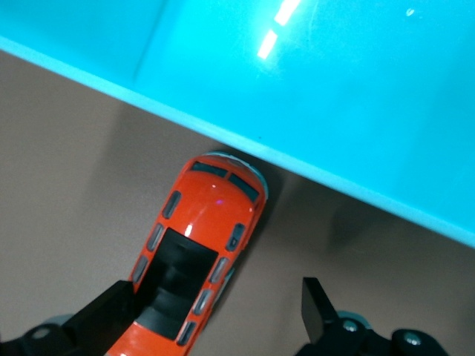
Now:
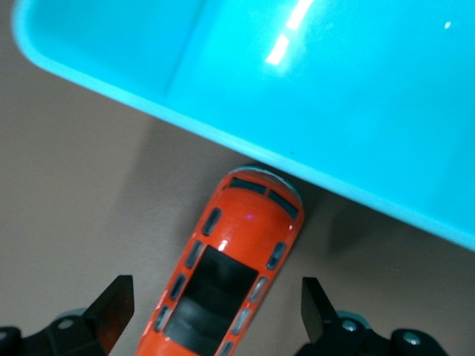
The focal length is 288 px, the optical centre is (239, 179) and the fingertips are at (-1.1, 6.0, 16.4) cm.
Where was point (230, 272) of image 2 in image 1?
[191, 254]
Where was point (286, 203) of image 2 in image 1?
[246, 186]
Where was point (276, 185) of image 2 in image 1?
[238, 168]
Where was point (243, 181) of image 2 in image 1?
[205, 165]
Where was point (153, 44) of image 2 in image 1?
[117, 29]
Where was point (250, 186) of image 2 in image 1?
[211, 170]
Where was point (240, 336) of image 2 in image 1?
[203, 317]
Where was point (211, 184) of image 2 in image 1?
[179, 170]
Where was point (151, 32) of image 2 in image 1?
[114, 16]
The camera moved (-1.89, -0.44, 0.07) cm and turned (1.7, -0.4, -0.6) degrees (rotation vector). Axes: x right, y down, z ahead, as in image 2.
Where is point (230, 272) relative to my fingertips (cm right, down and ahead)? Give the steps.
Match in image 1: (191, 254)
Lens distortion: small
Corrected for the turn = (191, 254) rotated by (-1.7, 0.4, 0.6) degrees = (192, 263)
Parallax in x = 192 - 230 = -38 px
Pixels from centre = 192 - 239 = -47 px
Depth = (focal length * move right - pixels from centre * move ahead) / parallax = (288 * (-1.89) - (-47) * 0.07) / (-38) = (-544.32 - (-3.29)) / (-38) = -541.03 / (-38) = 14.2 cm
Right of the camera = (x - centre x) * depth / focal length = (230 - 239) * 14.2 / 288 = -0.4 cm
Down from the camera = (y - centre y) * depth / focal length = (272 - 179) * 14.2 / 288 = 4.6 cm
Offset = (right, down, depth) - fingertips = (-0.4, 4.6, 14.2) - (-1.1, 6.0, 16.4) = (0.7, -1.4, -2.2) cm
Would closing now pinch that exact spot? maybe
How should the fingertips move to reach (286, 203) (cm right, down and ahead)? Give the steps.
Match in image 1: (246, 186)
Lens distortion: small
Corrected for the turn = (246, 186) rotated by (-1.7, 0.4, 0.6) degrees = (248, 195)
Parallax in x = 248 - 286 = -38 px
Pixels from centre = 248 - 239 = 9 px
Depth = (focal length * move right - pixels from centre * move ahead) / parallax = (288 * (-1.89) - 9 * 0.07) / (-38) = (-544.32 - 0.63) / (-38) = -544.95 / (-38) = 14.3 cm
Right of the camera = (x - centre x) * depth / focal length = (286 - 239) * 14.3 / 288 = 2.3 cm
Down from the camera = (y - centre y) * depth / focal length = (203 - 179) * 14.3 / 288 = 1.2 cm
Offset = (right, down, depth) - fingertips = (2.3, 1.2, 14.3) - (-1.1, 6.0, 16.4) = (3.4, -4.8, -2.1) cm
Would closing now pinch that exact spot? no
